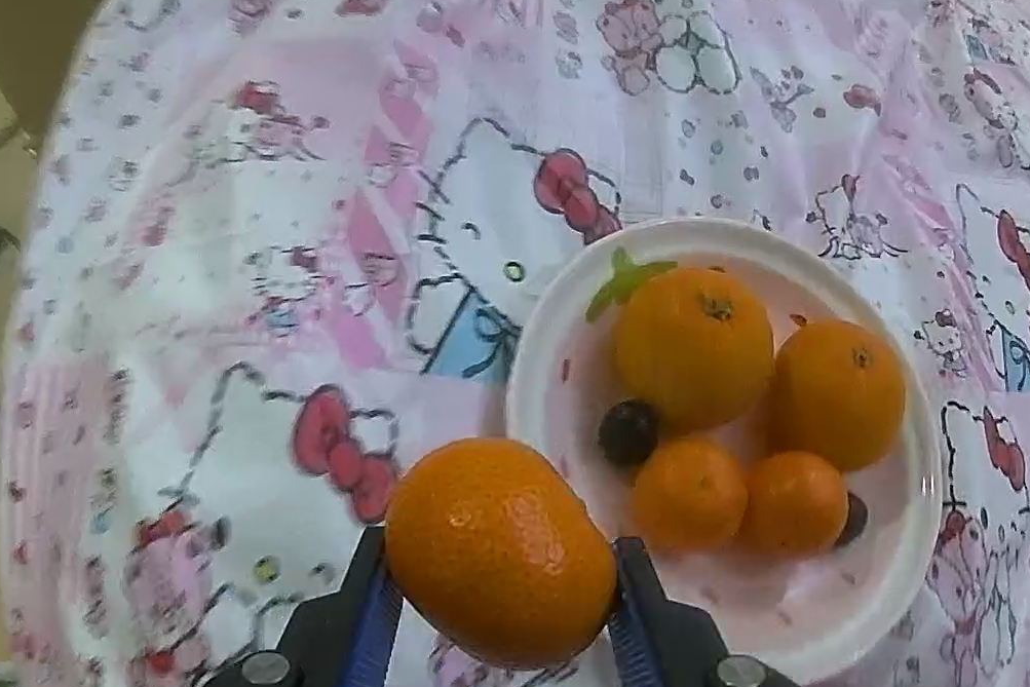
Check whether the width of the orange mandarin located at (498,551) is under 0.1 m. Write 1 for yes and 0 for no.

1

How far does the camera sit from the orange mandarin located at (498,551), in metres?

0.093 m

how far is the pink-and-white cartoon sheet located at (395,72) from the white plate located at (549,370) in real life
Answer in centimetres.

16.2 cm

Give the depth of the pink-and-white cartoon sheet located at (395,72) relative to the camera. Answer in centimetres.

27.1 cm

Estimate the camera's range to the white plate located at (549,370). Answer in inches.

9.3 in

